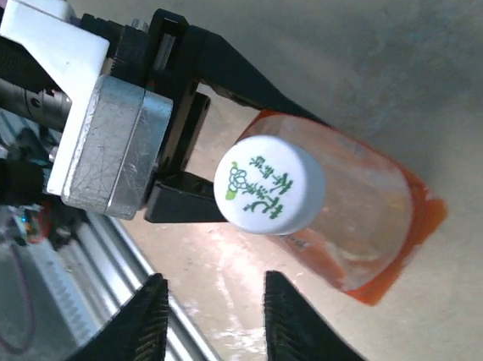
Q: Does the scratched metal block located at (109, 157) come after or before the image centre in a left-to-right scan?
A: before
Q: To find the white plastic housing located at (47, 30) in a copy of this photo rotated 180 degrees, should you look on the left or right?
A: right
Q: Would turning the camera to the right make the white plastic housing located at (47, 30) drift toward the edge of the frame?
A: yes
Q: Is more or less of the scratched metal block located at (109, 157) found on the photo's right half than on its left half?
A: less
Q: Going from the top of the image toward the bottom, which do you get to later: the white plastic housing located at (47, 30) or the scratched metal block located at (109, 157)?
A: the scratched metal block
